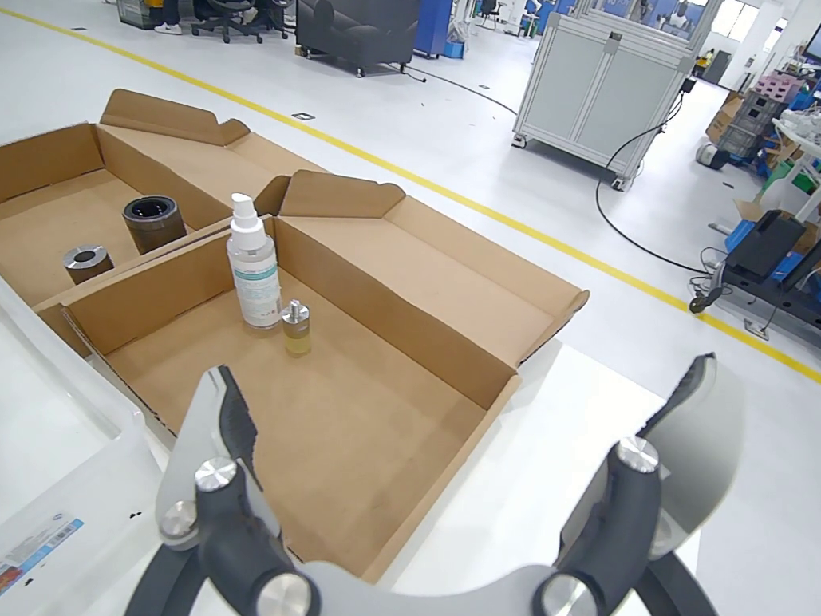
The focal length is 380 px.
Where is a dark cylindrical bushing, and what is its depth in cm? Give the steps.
Location: (154, 221)
Endpoints: (130, 230), (178, 210)
Span in pixels = √((178 − 130)² + (230 − 210)²) = 52 px
True span ≈ 4.9 cm
Depth = focal length × true span / span in pixels = 380 × 4.9 / 52 = 35.8 cm
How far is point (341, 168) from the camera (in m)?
1.962
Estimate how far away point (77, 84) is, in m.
2.108
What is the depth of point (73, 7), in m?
3.346
